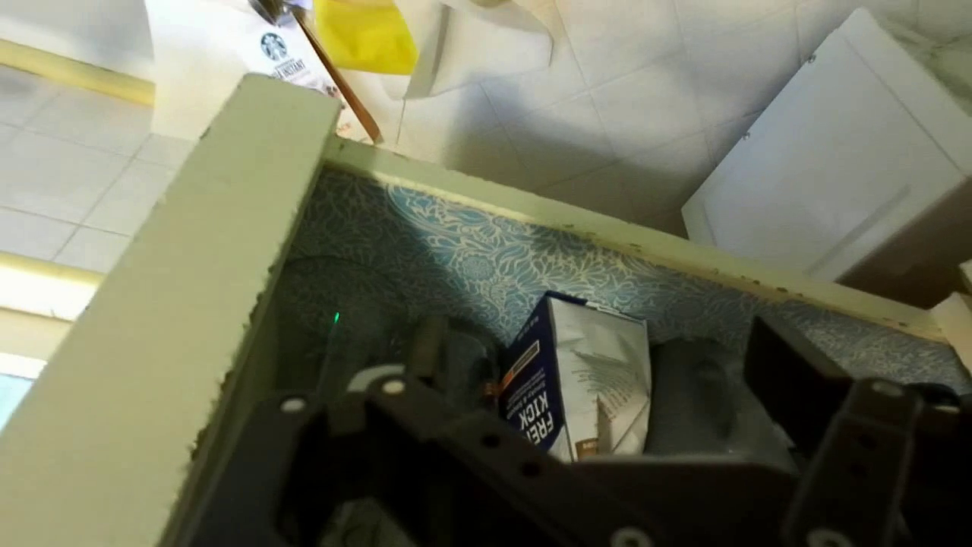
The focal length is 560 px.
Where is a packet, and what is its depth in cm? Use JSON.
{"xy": [604, 371], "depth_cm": 30.3}
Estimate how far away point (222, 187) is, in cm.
21.3
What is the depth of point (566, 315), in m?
0.33
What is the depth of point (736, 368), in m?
0.34
